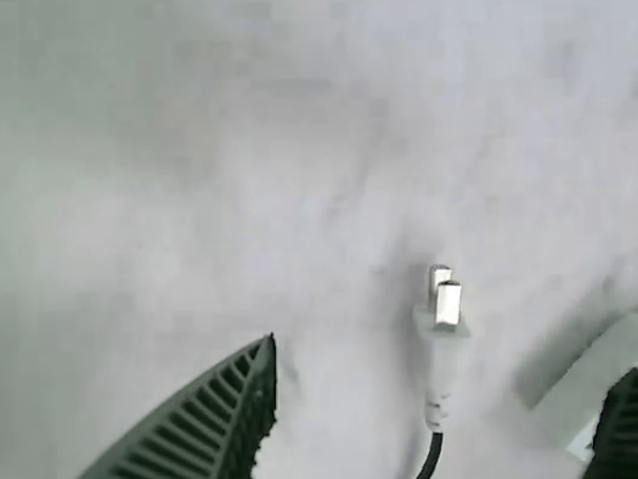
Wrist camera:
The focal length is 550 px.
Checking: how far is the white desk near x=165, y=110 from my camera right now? 16.6cm
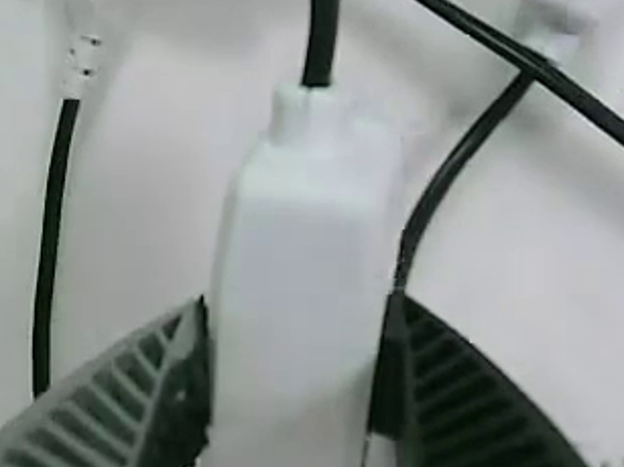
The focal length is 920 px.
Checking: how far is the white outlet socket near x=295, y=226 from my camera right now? 12.0cm
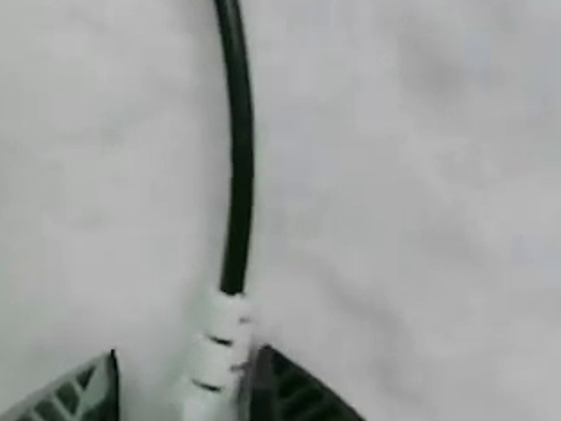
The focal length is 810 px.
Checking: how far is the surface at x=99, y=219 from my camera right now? 13.0cm
